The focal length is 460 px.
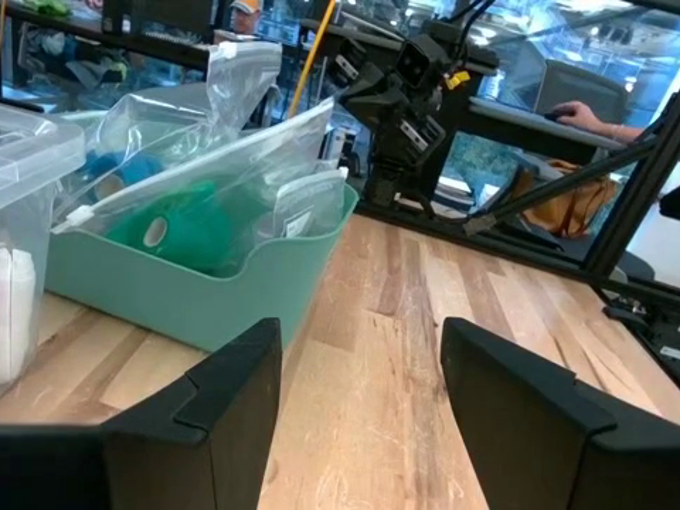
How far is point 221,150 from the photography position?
300mm

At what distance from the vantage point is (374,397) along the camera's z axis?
35.0 cm

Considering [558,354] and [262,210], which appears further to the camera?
[558,354]

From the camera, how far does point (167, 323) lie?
33.8 centimetres

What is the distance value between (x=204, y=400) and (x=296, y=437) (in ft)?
0.820

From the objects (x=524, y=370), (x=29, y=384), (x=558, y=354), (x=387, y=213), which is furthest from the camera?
(x=387, y=213)

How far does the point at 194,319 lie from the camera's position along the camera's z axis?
331 millimetres

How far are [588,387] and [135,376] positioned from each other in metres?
0.294

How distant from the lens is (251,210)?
0.315 meters

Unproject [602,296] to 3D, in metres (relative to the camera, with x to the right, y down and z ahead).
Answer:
(0.380, 0.061, 0.689)

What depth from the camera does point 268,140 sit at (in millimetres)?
306

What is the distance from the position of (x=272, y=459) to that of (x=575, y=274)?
624 millimetres

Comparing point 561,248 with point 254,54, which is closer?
point 254,54

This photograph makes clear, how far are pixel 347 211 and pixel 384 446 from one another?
6.68 inches

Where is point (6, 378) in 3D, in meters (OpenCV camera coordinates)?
(-0.202, 0.075, 0.260)

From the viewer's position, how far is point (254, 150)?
0.306m

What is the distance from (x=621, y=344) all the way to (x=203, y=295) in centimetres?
47.1

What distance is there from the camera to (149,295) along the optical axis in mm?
327

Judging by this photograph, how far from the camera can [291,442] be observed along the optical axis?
0.290 m

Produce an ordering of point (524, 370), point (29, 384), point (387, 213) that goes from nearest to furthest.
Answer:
point (524, 370) < point (29, 384) < point (387, 213)

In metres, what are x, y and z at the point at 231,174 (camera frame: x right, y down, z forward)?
(-0.075, -0.055, 0.310)

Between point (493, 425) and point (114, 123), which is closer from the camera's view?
point (493, 425)

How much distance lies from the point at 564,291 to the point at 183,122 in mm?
547
